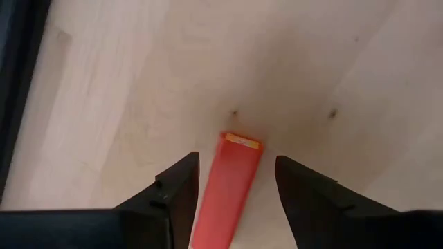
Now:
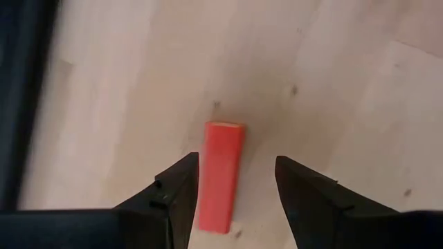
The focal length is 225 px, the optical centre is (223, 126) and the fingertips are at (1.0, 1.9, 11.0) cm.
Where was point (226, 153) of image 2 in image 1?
[238, 171]
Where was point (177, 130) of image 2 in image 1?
[184, 134]
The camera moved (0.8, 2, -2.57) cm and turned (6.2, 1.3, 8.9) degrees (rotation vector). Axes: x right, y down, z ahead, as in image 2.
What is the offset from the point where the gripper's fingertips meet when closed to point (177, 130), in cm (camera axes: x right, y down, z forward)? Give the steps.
Same point in image 1: (184, 134)
Lens distortion: small
Without the rotation = (184, 134) rotated by (-6.2, -1.3, -8.9) degrees = (182, 165)
Shift in y = 165 - 130 = 35 px
Pixels from centre = 165 - 126 = 39 px
Depth = (focal length * move down - pixels from centre * move ahead) / shift = (225 * 2 - 39 * (-2.57)) / 35 = (450 - (-100.23)) / 35 = 550.23 / 35 = 15.7 cm
Right of the camera = (x - centre x) * depth / focal length = (177 - 223) * 15.7 / 225 = -3.2 cm
Down from the camera = (y - centre y) * depth / focal length = (130 - 126) * 15.7 / 225 = 0.3 cm
Offset = (right, down, depth) - fingertips = (-3.2, 0.3, 15.7) - (1.0, 1.9, 11.0) = (-4.2, -1.6, 4.7) cm
Would the fingertips close on that exact spot? no
